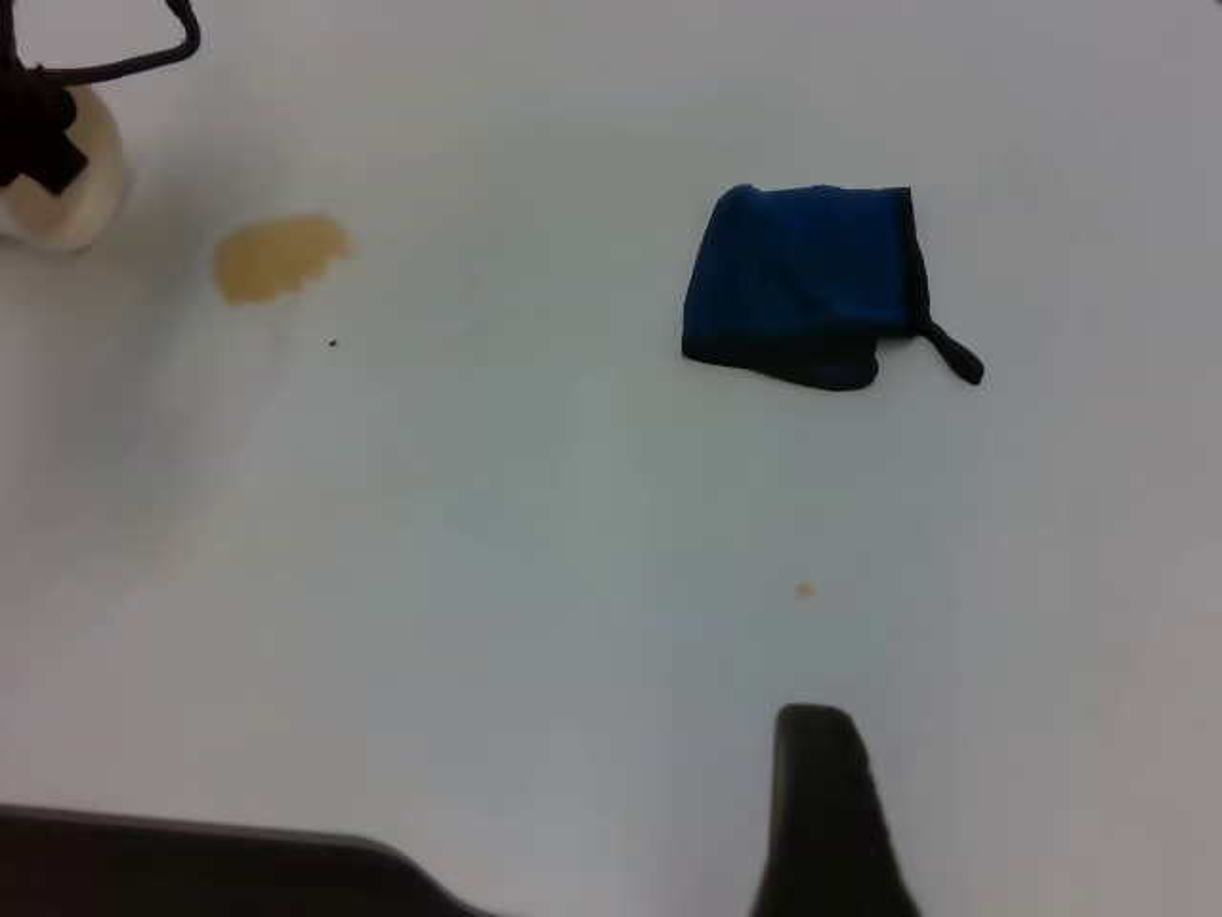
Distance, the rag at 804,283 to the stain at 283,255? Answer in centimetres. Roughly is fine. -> The distance is about 28 cm.
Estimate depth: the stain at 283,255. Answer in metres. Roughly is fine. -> Roughly 0.62 m.
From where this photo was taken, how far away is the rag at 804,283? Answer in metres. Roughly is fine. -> 0.60 m from the camera.
